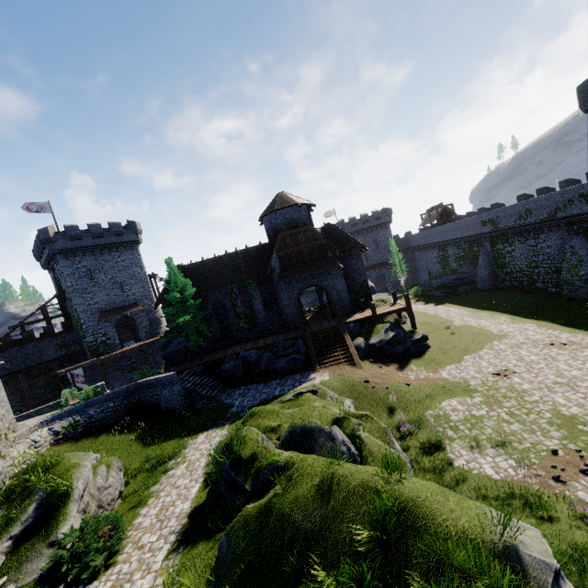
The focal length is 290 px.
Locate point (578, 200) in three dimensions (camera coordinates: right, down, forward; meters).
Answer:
(25.59, -8.39, 26.45)

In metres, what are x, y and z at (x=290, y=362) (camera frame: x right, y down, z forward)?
(-0.25, 5.30, 22.75)

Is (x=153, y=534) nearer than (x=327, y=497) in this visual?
No

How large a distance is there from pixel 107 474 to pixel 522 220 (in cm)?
4242

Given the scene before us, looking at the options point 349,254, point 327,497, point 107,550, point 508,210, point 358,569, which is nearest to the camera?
point 358,569

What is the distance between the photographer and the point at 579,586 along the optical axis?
6.97 meters

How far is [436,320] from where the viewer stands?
3225 centimetres

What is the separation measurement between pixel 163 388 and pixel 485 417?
20.2 meters

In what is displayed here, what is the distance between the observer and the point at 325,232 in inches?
1219

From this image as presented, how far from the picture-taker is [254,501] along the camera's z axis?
8.79m

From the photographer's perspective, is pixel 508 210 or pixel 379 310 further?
pixel 508 210

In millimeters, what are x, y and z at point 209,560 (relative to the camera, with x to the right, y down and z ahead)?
(-2222, 7053, 7770)

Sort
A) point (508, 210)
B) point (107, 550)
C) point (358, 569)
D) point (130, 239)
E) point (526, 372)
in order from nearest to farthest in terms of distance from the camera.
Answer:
point (358, 569)
point (107, 550)
point (526, 372)
point (508, 210)
point (130, 239)

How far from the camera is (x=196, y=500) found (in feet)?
34.8

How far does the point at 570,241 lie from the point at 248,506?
117 ft

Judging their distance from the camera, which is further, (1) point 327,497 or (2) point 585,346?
(2) point 585,346

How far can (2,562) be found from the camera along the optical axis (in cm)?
870

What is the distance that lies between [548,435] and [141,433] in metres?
21.0

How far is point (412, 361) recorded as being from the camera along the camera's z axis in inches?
880

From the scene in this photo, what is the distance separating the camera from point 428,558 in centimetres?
592

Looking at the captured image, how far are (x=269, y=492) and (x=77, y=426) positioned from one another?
1750 centimetres

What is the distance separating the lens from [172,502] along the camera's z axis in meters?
10.9

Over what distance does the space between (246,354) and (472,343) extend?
59.6 ft
